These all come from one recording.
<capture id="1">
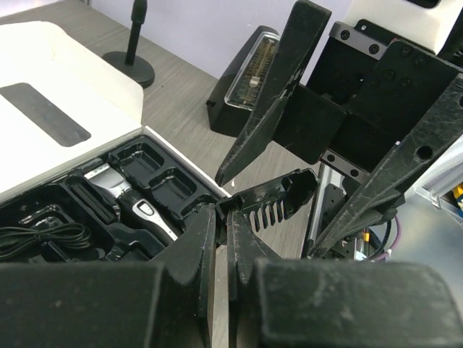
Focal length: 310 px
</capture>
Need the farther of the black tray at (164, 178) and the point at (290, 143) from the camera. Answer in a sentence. Looking at the black tray at (164, 178) and the point at (290, 143), the one further back is the black tray at (164, 178).
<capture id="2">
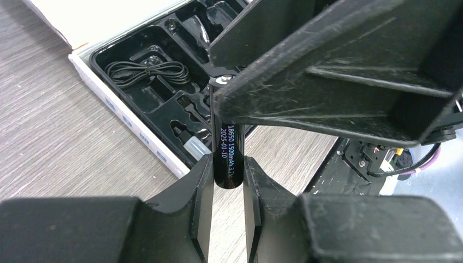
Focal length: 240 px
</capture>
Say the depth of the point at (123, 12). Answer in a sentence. The image puts the point at (123, 12) at a depth of 0.289 metres.
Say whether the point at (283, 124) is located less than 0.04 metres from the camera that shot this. nope
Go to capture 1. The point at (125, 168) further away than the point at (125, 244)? yep
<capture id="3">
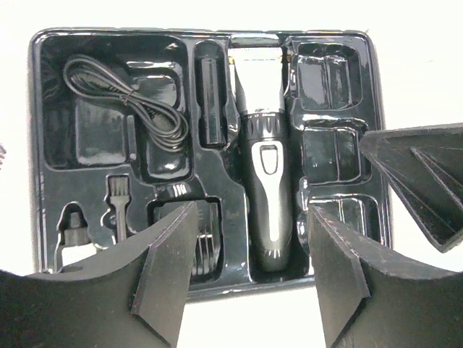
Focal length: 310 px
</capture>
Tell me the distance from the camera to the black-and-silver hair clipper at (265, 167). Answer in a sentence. The camera is separated from the black-and-silver hair clipper at (265, 167) by 0.236 metres.
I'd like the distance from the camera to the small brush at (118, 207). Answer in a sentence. From where the picture was taken, the small brush at (118, 207) is about 0.222 metres away.
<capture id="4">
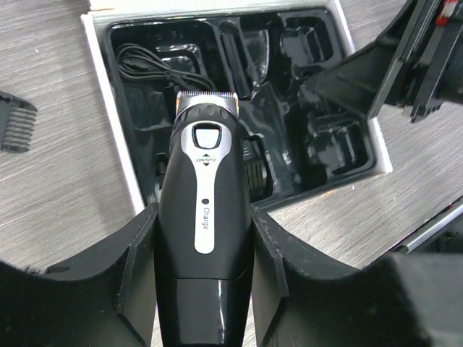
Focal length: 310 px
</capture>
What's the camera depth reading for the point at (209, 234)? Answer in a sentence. Relative to the camera, the point at (209, 234) sits at a depth of 0.107 metres.
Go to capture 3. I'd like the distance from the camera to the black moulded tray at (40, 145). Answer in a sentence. In camera coordinates, the black moulded tray at (40, 145) has a depth of 0.219 metres.
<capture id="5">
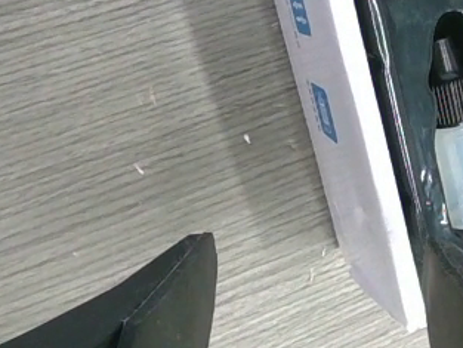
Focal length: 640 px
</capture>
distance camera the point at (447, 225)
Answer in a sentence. Judging by eye, the point at (447, 225) is 0.170 metres from the camera.
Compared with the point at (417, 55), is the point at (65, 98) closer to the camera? nope
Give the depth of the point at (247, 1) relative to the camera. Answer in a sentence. The point at (247, 1) has a depth from the camera of 0.196 metres.
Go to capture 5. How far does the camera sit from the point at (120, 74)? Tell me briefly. The point at (120, 74) sits 0.195 metres from the camera.
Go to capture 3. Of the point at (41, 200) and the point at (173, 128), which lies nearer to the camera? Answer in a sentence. Of the point at (41, 200) and the point at (173, 128), the one in front from the camera's view is the point at (41, 200).
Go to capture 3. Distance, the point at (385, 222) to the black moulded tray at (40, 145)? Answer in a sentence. As the crow flies, the point at (385, 222) to the black moulded tray at (40, 145) is 0.256 metres.
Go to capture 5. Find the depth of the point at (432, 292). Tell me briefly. The depth at the point at (432, 292) is 0.126 metres.
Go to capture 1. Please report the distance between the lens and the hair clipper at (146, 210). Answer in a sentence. Seen from the camera, the hair clipper at (146, 210) lies at a depth of 0.389 metres.
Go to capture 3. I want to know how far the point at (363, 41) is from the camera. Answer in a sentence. Measured from the camera, the point at (363, 41) is 0.244 metres away.
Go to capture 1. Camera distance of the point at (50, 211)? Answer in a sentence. In camera coordinates, the point at (50, 211) has a depth of 0.368 metres.
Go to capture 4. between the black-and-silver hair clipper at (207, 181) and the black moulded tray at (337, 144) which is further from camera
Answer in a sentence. Comparing how far the black-and-silver hair clipper at (207, 181) and the black moulded tray at (337, 144) are from the camera, the farther is the black moulded tray.
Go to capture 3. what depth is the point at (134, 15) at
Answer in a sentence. The camera sees the point at (134, 15) at a depth of 0.284 metres.
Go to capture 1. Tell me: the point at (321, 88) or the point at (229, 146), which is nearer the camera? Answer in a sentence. Between the point at (229, 146) and the point at (321, 88), the nearer to the camera turns out to be the point at (321, 88).
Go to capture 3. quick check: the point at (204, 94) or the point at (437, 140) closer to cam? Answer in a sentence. Measured from the camera, the closer of the point at (204, 94) and the point at (437, 140) is the point at (437, 140).
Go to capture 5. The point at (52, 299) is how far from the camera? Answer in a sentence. The point at (52, 299) appears at a camera distance of 0.210 metres.
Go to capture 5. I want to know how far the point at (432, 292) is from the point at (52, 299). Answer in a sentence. A string stretched from the point at (432, 292) to the point at (52, 299) would measure 0.128 metres.
